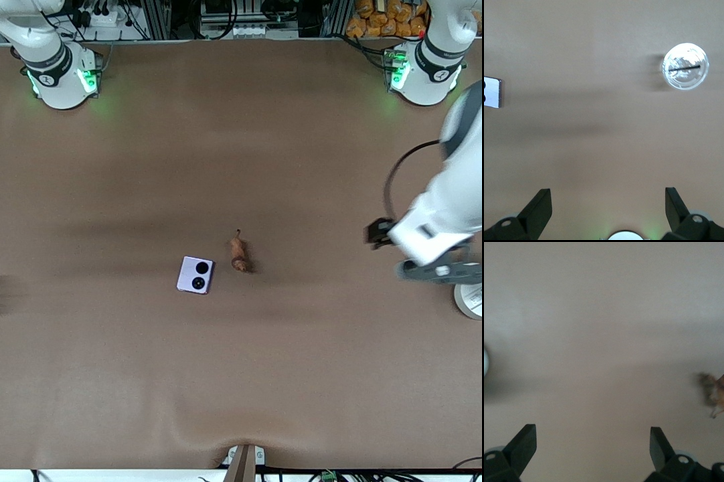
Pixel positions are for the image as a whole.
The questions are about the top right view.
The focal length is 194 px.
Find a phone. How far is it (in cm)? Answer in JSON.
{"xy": [486, 91], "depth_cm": 56.1}
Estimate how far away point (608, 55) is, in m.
0.54
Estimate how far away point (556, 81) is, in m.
0.56
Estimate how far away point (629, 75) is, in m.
0.56
